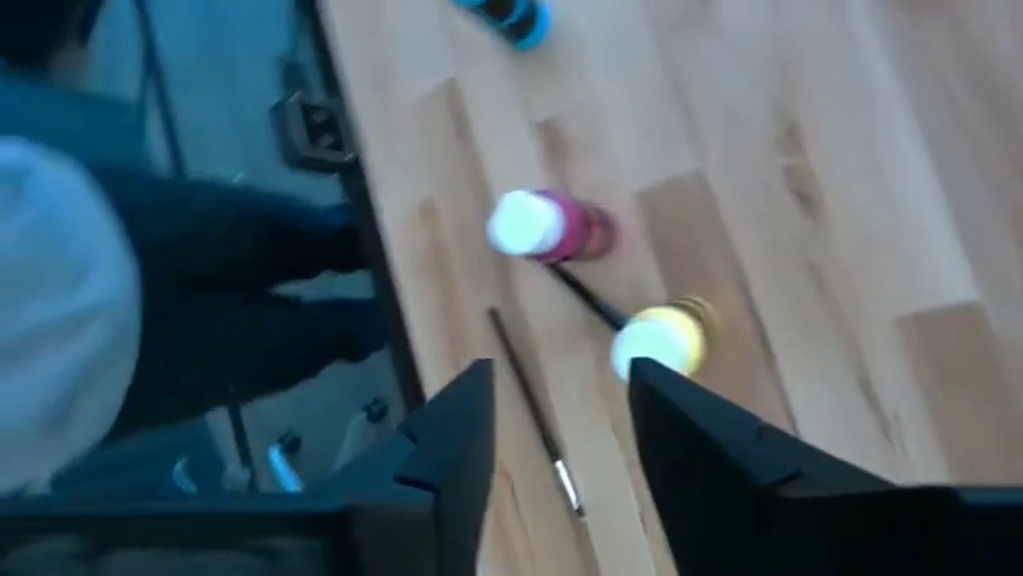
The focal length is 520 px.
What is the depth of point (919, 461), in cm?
24.2
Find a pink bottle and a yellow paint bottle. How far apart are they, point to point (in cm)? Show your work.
Pink bottle: pixel (549, 226), depth ~ 22.0 cm
Yellow paint bottle: pixel (665, 335), depth ~ 19.7 cm
Gap in the image plane ~ 6.2 cm
Depth gap = 22.0 - 19.7 = 2.3 cm
Distance = sqrt(gap in the image plane**2 + depth gap**2) = sqrt(6.2**2 + 2.3**2) = 6.6 cm
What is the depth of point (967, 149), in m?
0.228
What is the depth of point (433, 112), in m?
0.357
